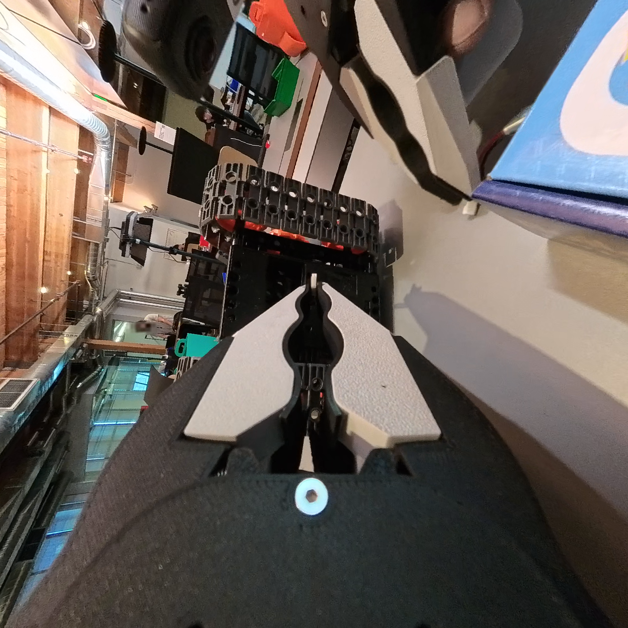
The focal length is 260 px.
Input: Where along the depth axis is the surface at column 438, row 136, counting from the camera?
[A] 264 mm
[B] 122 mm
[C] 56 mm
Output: [B]
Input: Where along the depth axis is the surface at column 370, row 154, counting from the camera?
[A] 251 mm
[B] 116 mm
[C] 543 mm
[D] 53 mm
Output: [A]
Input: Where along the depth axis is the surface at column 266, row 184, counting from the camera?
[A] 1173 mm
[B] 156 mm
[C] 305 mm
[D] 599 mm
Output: [B]
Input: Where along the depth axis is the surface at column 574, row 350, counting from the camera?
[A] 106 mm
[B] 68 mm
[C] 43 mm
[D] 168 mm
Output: [A]
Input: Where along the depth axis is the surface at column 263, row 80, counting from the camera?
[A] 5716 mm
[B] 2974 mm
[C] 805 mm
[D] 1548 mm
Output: [B]
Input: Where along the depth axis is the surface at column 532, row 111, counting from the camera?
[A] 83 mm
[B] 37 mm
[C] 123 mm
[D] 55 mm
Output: [A]
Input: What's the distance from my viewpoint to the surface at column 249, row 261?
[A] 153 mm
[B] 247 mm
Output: [A]
